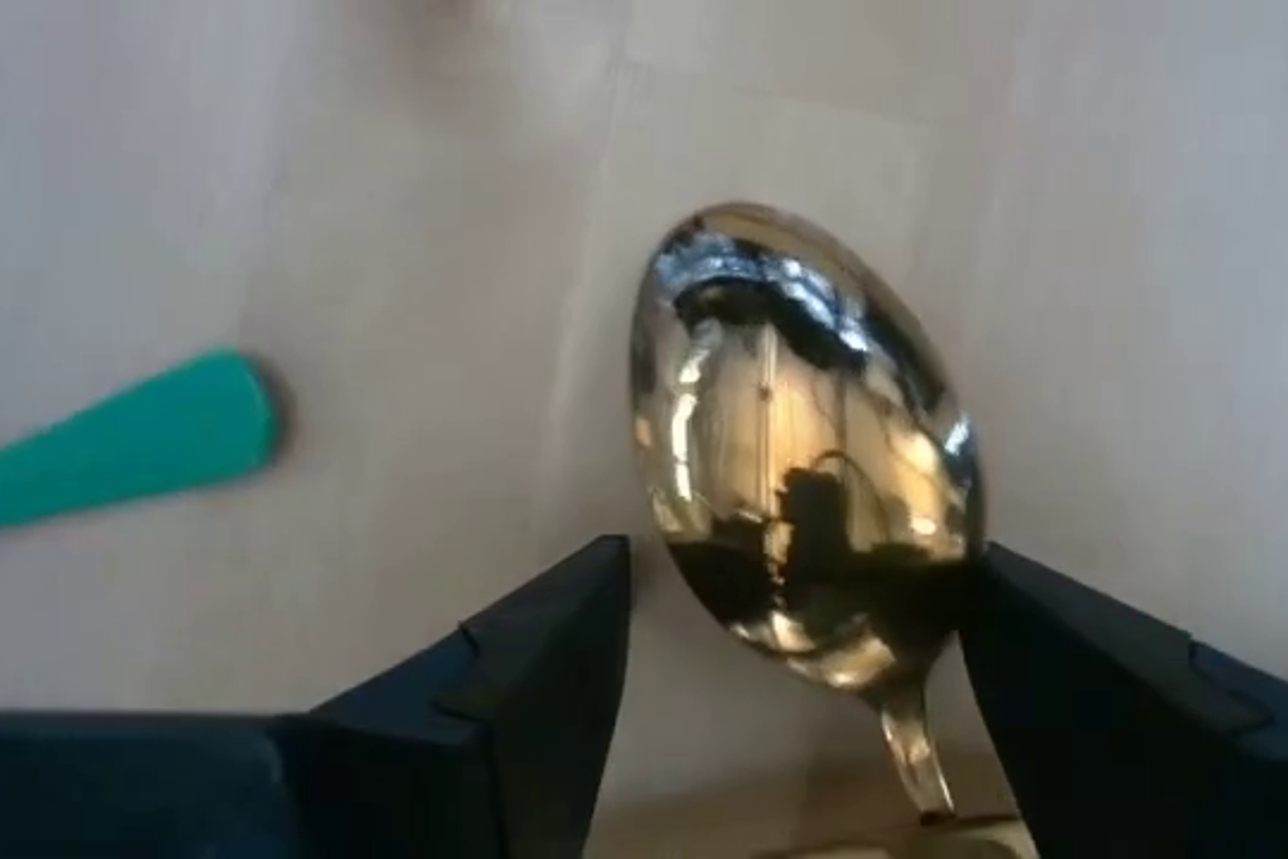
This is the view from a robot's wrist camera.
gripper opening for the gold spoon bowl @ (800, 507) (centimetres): 4.0
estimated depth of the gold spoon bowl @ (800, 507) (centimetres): 9.4
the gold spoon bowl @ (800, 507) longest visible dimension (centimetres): 7.1
